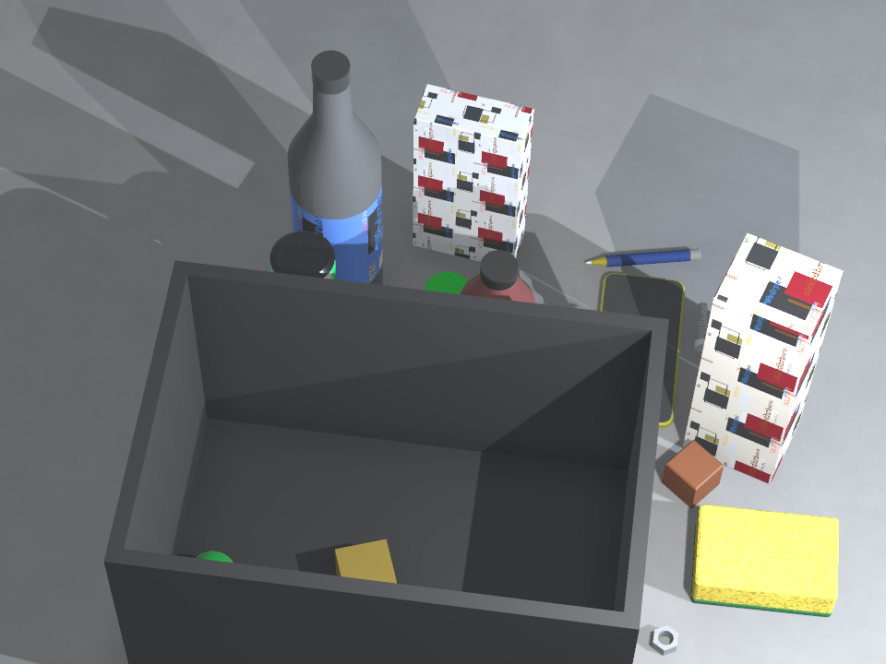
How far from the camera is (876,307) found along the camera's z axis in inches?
79.49

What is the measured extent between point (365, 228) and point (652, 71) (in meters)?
0.396

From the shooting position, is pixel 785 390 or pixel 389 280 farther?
pixel 389 280

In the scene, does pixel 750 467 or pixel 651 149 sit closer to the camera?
pixel 750 467

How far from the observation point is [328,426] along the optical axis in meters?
1.930

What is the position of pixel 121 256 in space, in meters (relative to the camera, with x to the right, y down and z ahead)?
(-0.284, -0.066, 2.036)

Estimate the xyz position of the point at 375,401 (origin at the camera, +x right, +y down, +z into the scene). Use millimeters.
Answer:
(-55, 57, 1885)

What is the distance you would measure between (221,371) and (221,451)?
86 millimetres

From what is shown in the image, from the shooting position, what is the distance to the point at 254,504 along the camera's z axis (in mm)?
1902

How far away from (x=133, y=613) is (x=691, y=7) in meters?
0.857

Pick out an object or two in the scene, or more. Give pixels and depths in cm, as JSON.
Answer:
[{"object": "block", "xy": [692, 473], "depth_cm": 188.8}, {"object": "box", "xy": [760, 355], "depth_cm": 177.8}]

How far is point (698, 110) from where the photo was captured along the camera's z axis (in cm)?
213.3

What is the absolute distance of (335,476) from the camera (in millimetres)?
1918

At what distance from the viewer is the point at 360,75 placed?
2150mm

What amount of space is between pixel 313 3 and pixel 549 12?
0.225 m

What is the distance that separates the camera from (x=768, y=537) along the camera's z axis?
6.090ft

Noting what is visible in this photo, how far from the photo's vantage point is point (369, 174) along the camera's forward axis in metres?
1.853

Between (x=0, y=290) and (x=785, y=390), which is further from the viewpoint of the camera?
(x=0, y=290)
